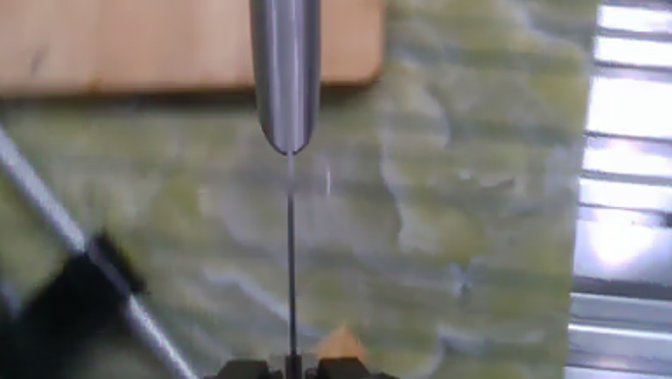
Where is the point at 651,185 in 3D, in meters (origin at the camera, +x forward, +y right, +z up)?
(0.430, 0.168, 0.003)

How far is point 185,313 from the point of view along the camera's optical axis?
43.9 centimetres

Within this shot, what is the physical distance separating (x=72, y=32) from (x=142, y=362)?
185 mm

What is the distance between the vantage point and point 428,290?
1.420 ft

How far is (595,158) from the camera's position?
0.431 m

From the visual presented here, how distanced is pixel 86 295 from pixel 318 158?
144 millimetres

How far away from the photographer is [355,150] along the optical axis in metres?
0.435

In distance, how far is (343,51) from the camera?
1.376ft

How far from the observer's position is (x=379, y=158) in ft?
1.425

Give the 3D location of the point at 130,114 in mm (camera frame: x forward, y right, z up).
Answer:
(440, -115, 42)

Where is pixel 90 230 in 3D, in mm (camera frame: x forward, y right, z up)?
(441, -138, -23)

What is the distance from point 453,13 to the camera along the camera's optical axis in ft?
1.421

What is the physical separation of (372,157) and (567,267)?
119 millimetres

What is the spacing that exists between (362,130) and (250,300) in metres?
0.112

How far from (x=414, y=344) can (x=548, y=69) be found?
0.165 metres

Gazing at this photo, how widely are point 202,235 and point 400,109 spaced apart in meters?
0.130

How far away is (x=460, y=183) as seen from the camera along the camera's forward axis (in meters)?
0.432

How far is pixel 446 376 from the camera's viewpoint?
1.418 feet
